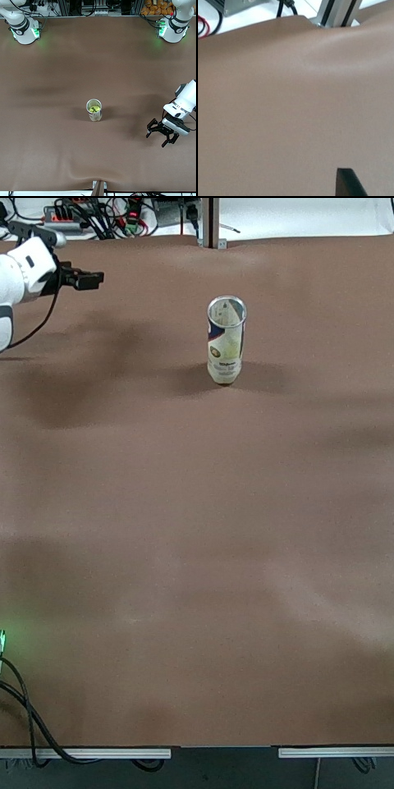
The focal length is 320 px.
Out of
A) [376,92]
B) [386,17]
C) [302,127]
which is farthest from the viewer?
[386,17]

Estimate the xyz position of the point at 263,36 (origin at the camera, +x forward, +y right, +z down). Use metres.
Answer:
(0.432, -0.044, -0.084)

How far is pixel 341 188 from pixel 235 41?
306 mm

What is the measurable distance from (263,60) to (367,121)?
5.65 inches

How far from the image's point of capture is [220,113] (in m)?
0.338

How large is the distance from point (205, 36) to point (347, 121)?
21.0 cm

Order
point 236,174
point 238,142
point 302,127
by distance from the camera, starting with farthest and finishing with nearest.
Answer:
1. point 302,127
2. point 238,142
3. point 236,174

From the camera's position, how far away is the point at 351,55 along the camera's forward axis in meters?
0.449

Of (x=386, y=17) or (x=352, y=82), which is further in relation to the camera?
(x=386, y=17)

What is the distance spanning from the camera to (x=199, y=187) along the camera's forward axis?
285 mm

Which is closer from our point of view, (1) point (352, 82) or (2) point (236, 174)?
(2) point (236, 174)

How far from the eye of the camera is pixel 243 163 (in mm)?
311

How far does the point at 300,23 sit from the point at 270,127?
7.46 inches

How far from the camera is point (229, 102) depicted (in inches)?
13.79

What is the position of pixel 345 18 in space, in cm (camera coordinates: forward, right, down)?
(46.7, 7.1, -11.6)

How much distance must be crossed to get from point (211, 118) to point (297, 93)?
4.18 inches

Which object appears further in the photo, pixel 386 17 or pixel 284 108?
pixel 386 17

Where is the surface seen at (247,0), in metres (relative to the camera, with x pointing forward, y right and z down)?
(0.466, -0.072, -0.147)

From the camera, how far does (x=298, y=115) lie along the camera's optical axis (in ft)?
1.191

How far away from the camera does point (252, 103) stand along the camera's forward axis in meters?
0.357

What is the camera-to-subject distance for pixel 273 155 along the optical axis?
32.4 centimetres

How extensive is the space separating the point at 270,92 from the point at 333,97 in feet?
0.251

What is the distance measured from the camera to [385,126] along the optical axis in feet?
1.253
